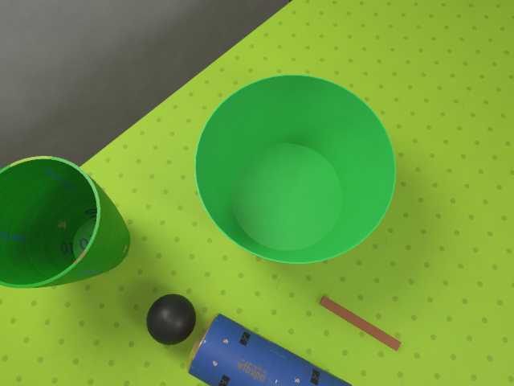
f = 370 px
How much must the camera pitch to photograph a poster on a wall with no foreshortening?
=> 74°
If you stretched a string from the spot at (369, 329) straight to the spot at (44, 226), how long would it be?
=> 31 cm
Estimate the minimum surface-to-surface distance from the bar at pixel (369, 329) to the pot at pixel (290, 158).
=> 4 cm
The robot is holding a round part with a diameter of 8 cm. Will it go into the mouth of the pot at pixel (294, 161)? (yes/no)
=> yes
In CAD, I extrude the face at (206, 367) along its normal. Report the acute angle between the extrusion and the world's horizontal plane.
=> 62°
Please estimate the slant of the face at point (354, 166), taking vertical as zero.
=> 15°
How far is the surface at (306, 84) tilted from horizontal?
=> 85°
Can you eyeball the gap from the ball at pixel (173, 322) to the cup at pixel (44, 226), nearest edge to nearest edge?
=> 5 cm
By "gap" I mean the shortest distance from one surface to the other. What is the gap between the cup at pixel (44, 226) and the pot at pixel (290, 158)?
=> 7 cm
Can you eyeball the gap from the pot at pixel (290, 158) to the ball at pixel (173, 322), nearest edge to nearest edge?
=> 7 cm
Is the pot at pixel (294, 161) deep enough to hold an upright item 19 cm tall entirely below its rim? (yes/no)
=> no
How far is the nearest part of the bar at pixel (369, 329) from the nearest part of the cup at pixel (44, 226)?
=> 19 cm
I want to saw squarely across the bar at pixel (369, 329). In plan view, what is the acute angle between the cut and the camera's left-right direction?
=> 57°
